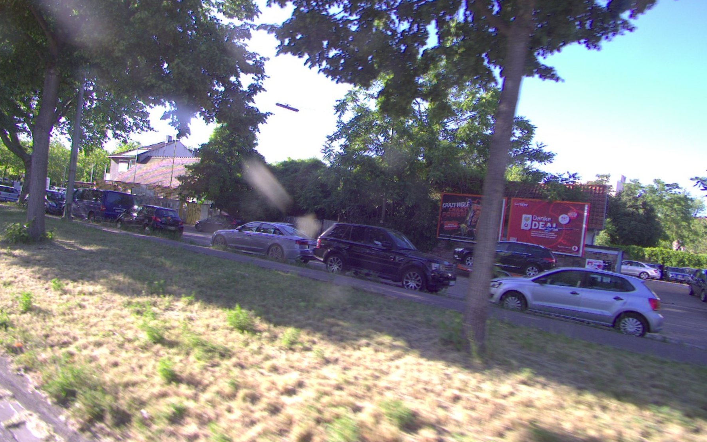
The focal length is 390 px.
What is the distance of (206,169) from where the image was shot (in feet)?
102

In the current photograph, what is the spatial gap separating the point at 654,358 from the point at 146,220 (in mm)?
18821

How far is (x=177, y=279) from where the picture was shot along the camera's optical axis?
7.20 m

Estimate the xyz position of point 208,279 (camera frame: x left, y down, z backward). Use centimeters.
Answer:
(286, 111, -769)

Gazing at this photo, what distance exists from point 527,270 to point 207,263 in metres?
14.4

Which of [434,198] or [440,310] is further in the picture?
[434,198]

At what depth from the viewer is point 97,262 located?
8.20 metres

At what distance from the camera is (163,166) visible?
150 feet

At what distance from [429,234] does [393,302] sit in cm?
1705

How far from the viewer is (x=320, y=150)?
87.8 ft

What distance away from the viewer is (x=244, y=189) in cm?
3106

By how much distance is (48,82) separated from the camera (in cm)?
910

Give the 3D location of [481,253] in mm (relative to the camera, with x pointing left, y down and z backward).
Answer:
(-1536, 376, -4673)

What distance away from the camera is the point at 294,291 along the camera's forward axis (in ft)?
24.4

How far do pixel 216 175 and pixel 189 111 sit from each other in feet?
72.0

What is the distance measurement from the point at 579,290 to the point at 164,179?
4227cm

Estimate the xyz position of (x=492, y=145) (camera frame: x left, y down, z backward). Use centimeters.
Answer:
(-168, -87, -473)

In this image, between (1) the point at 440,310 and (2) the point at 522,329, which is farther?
(1) the point at 440,310

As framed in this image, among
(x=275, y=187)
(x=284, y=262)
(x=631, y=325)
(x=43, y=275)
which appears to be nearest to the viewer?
(x=43, y=275)

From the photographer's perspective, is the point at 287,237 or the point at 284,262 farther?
the point at 287,237

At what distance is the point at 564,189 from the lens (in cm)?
2155

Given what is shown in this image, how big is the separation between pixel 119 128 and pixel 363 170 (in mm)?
18966

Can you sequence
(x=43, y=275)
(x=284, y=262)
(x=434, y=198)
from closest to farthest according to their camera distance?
1. (x=43, y=275)
2. (x=284, y=262)
3. (x=434, y=198)
